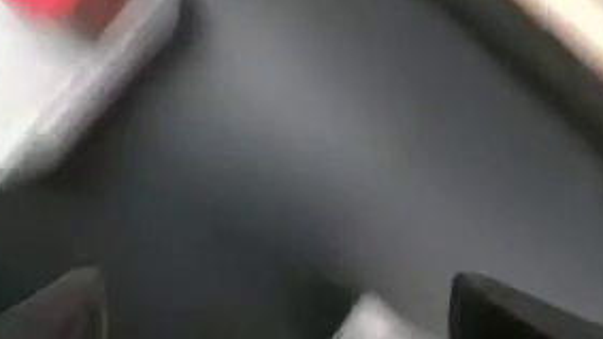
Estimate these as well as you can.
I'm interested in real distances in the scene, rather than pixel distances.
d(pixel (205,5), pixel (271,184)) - 0.091 m.
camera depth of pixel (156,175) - 0.327 m.
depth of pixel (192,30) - 0.330 m.
